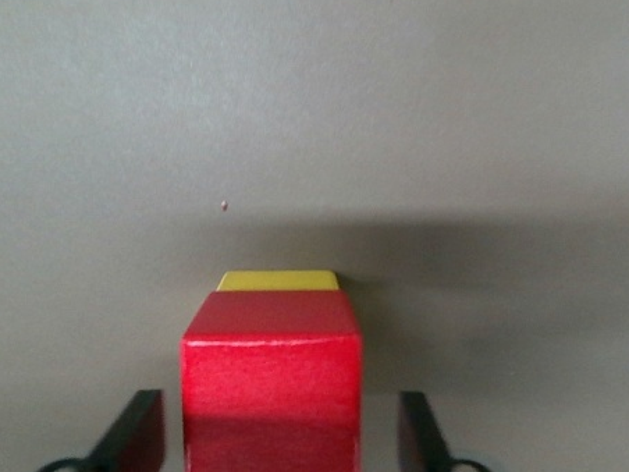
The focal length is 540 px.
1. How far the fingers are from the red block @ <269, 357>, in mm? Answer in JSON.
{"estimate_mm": 37}
